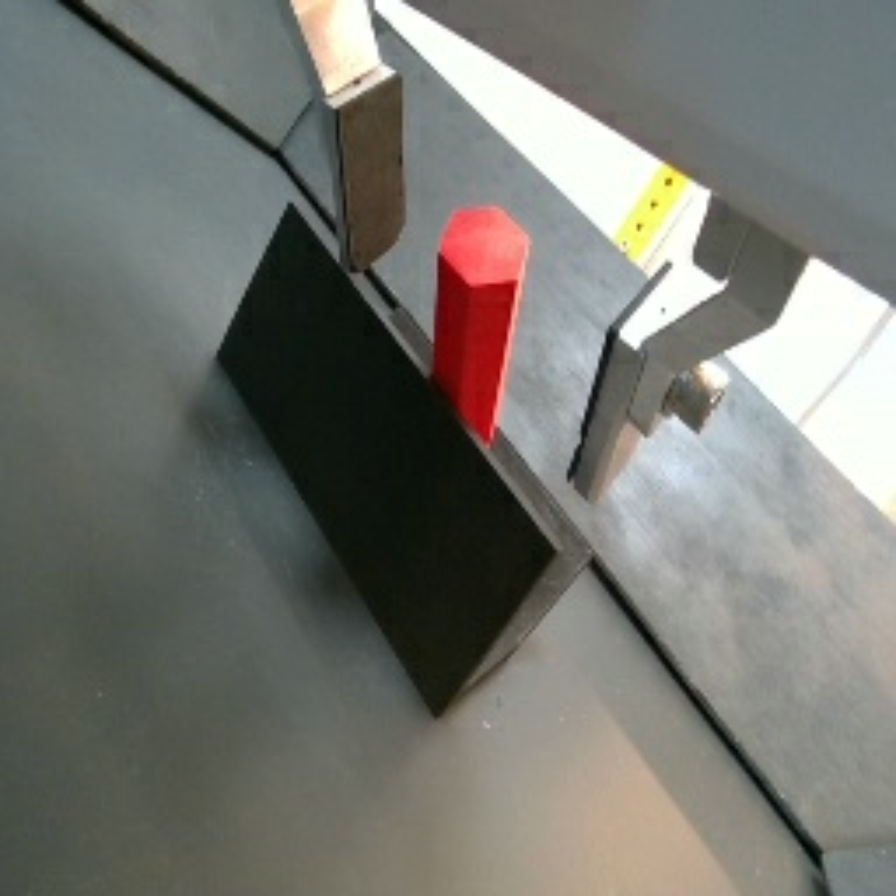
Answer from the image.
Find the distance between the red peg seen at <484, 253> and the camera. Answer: Somewhere near 0.17m.
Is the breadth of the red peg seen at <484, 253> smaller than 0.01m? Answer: Nope.
